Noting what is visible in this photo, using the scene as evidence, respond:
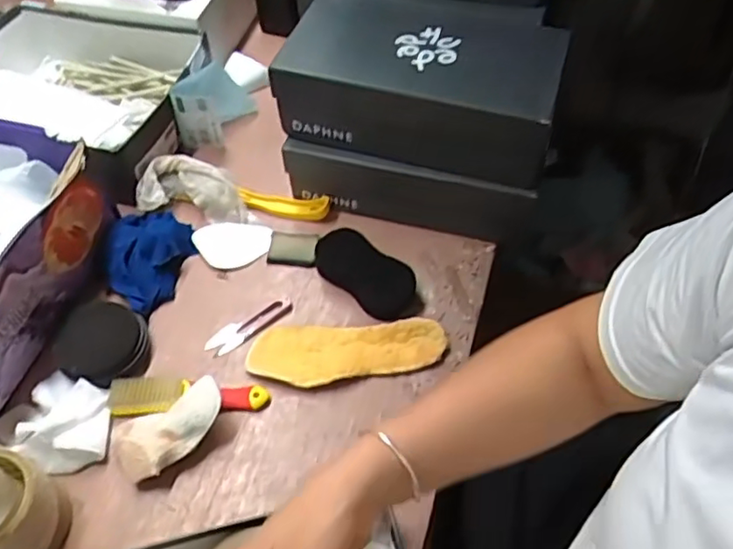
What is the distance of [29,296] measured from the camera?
0.62 metres

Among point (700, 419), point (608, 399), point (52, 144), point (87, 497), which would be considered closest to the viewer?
point (700, 419)

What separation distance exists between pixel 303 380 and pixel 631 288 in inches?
14.46

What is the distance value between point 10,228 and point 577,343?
0.60m

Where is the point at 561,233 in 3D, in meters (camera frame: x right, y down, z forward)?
(0.366, -0.076, 1.161)

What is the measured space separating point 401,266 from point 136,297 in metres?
0.30

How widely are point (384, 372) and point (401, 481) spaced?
25.4 cm

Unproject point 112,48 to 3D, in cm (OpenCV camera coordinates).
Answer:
(-37.8, -33.6, 91.9)

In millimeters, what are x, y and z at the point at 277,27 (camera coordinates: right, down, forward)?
(-143, -398, 995)

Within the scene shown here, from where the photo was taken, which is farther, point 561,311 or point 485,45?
point 485,45

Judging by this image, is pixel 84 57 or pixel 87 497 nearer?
pixel 87 497

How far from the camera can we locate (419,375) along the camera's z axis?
64.6 cm

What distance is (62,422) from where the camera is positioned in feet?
1.94

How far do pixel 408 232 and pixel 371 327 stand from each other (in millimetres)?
147

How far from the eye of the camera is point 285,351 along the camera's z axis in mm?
658

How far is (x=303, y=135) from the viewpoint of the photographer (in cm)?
71.6

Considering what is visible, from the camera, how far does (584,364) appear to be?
0.42m

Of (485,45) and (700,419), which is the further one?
(485,45)

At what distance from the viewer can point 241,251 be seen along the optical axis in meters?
0.75

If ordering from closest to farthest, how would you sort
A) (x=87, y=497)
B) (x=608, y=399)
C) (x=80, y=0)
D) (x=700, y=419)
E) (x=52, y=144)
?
1. (x=700, y=419)
2. (x=608, y=399)
3. (x=87, y=497)
4. (x=52, y=144)
5. (x=80, y=0)

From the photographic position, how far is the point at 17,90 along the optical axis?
0.82 meters

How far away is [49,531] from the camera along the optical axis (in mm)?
545

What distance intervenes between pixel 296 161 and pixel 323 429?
1.025 feet
